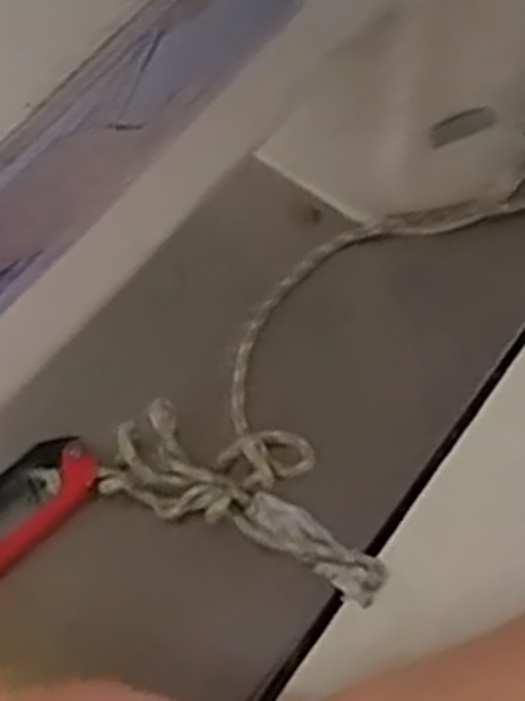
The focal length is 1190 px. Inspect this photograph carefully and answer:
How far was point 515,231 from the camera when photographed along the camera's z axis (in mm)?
364

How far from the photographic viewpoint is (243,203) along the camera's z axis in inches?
14.17

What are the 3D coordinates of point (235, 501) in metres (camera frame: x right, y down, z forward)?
(-0.007, 0.041, 0.317)

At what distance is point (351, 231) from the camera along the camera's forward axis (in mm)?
350

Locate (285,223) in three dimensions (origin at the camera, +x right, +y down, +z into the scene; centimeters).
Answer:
(0.7, -3.9, 36.2)

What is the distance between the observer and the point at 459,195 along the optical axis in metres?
0.36

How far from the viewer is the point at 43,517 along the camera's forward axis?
32.2cm

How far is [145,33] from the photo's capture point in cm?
14.6

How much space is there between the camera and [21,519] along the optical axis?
1.056ft

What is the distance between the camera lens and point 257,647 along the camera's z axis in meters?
0.31

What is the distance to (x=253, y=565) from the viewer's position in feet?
1.04
